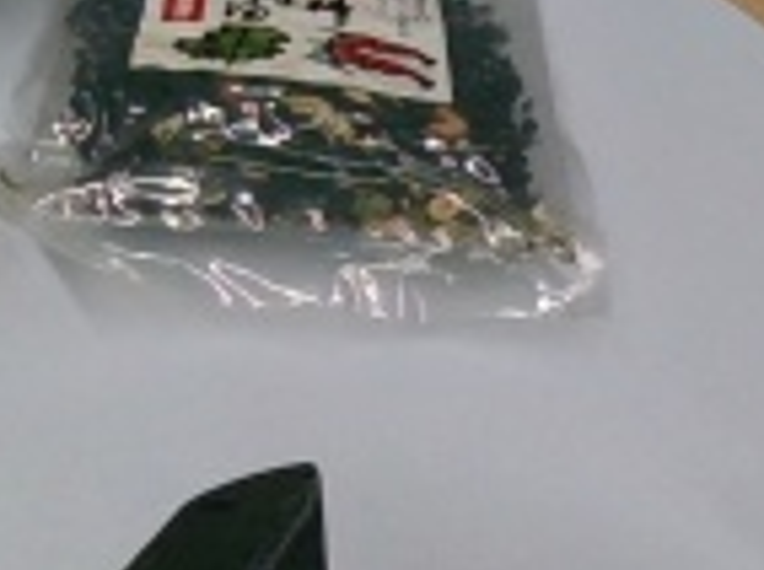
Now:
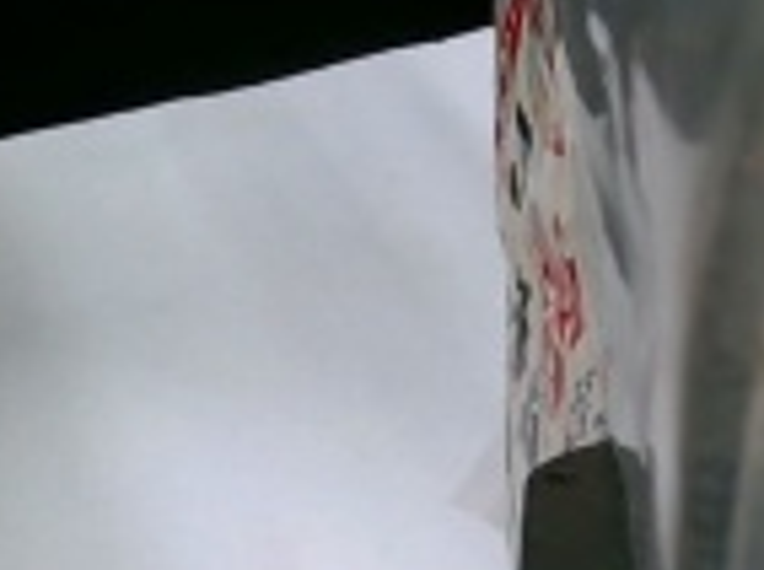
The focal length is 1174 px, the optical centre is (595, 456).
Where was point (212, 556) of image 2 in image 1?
out of view
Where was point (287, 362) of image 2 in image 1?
out of view
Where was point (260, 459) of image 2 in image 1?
out of view
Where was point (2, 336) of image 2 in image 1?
out of view
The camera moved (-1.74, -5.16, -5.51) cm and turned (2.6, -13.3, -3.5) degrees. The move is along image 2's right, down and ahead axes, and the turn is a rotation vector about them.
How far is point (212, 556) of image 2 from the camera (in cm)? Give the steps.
In image 1: out of view, so can't triangulate
Depth ≈ 39.8 cm
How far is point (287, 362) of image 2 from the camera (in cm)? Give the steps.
In image 1: out of view, so can't triangulate
Depth ≈ 46.1 cm
